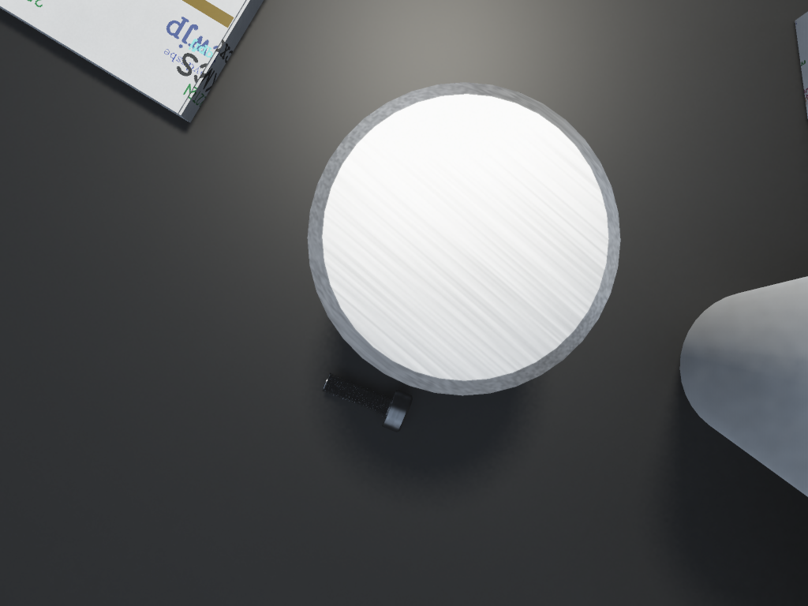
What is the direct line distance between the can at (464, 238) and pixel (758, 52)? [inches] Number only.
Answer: 7.3
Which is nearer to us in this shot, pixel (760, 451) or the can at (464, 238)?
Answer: can at (464, 238)
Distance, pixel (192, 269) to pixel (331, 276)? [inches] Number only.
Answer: 5.1
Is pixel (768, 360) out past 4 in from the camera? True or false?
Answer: True
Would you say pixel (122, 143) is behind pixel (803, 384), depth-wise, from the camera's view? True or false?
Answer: True
